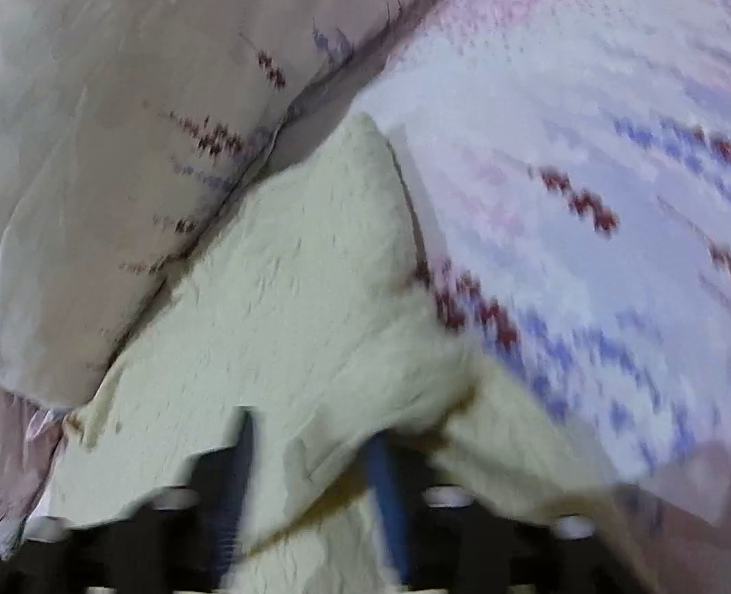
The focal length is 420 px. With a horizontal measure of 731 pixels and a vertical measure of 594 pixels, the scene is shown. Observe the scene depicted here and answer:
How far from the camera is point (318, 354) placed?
0.499ft

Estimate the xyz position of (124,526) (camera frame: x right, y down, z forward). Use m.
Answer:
(-0.044, 0.043, 0.061)

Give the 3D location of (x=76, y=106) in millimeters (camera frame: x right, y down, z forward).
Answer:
(-144, -102, 163)

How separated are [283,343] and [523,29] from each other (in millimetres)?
190

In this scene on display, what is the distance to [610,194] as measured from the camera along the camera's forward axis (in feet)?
0.38

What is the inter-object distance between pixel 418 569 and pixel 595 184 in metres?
0.12

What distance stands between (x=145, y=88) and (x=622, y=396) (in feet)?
0.77

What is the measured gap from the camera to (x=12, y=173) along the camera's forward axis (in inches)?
6.64

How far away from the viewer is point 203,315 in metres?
0.23

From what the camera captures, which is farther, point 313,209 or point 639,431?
point 313,209

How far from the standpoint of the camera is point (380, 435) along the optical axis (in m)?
0.11

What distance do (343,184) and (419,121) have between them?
0.05 m

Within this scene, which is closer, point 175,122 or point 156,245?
point 175,122

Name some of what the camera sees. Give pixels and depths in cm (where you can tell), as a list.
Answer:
- patterned bedsheet (656, 143)
- duvet (72, 143): 17.4 cm

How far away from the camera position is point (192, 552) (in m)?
0.06

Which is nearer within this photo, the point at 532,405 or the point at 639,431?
the point at 639,431

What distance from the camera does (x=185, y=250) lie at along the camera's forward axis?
0.27 m

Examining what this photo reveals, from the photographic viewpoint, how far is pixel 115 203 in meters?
0.21
